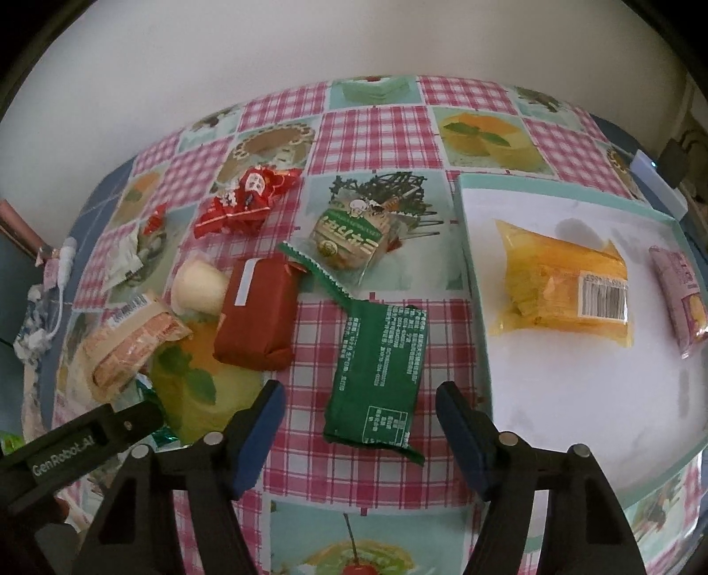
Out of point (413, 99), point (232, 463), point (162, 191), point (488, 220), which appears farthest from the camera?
point (162, 191)

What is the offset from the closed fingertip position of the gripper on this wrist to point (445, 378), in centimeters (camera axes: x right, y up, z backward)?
(4.8, -0.1, -1.6)

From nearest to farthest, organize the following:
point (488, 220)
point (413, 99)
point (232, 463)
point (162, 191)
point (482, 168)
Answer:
point (232, 463)
point (488, 220)
point (482, 168)
point (413, 99)
point (162, 191)

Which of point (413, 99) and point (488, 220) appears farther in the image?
point (413, 99)

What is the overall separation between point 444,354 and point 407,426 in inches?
2.05

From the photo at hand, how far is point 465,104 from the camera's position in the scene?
0.241 meters

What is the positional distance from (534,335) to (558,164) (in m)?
0.208

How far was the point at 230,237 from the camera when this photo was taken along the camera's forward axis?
0.691ft

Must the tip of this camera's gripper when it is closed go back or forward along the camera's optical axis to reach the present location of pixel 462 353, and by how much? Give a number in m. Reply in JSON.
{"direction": "forward", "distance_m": 0.020}

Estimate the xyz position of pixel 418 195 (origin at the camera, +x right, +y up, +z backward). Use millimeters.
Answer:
(47, 92, -198)

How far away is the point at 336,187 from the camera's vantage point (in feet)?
0.699

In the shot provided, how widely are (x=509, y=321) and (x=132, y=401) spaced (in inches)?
10.14

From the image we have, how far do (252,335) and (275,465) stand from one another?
3.10 inches

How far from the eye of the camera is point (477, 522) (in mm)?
108

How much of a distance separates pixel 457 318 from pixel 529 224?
0.102m

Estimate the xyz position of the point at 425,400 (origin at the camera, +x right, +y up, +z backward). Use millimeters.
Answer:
(37, -49, -142)

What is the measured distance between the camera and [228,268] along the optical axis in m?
0.198

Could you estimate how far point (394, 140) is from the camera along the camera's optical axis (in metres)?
0.231

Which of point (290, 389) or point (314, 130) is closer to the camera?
point (290, 389)

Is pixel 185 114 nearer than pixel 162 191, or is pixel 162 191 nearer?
pixel 162 191

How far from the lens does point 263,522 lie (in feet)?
0.401

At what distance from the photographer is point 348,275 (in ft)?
0.572

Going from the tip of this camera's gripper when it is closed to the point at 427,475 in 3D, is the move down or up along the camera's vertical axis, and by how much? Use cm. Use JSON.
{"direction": "down", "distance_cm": 5.3}

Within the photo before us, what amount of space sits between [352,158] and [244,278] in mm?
153

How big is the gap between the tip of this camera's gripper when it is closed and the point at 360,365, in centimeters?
1.1

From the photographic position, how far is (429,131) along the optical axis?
0.761ft

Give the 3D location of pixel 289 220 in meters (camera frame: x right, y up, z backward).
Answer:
(-0.056, 0.074, -0.206)
